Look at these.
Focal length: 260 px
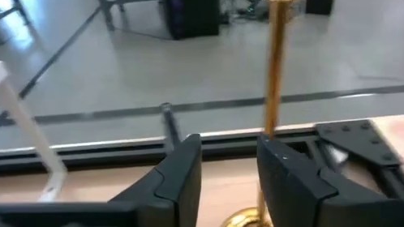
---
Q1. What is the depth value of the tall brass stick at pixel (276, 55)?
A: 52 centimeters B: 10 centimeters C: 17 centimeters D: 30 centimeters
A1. B

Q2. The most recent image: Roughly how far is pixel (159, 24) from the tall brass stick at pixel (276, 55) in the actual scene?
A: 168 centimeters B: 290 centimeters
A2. B

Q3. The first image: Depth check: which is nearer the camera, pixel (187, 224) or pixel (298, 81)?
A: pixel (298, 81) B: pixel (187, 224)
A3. B

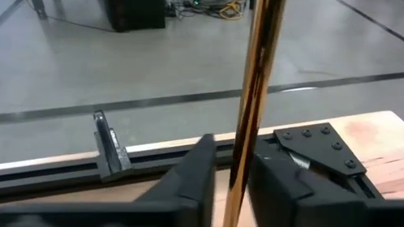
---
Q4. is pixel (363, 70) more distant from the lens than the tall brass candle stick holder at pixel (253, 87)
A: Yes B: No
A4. A

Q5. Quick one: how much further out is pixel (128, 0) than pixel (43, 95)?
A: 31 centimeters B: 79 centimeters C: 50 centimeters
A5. C

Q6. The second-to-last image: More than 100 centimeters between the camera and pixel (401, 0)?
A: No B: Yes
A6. B

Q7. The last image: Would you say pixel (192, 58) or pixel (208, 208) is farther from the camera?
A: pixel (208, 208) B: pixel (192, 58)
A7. B

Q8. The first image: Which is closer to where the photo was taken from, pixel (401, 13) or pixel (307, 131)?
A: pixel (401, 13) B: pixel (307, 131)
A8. B

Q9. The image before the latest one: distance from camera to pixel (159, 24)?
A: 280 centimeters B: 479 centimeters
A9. A

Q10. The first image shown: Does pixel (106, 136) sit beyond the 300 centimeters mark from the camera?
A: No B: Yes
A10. A

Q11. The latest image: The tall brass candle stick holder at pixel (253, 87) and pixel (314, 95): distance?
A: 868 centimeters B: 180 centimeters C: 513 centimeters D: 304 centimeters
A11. B

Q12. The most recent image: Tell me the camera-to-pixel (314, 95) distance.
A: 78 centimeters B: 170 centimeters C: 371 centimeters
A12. B

